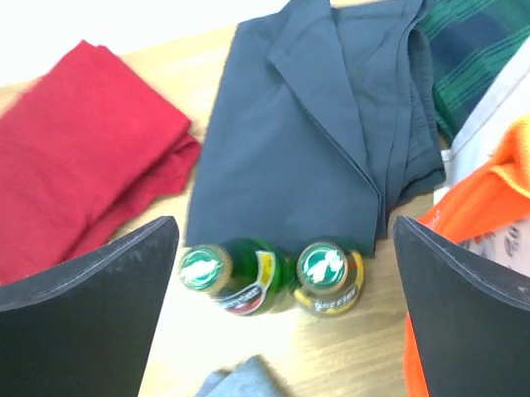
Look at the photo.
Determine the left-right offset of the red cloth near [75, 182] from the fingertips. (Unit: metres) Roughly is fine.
About 0.24 m left.
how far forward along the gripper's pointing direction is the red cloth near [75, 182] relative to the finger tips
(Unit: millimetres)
Something like 189 mm.
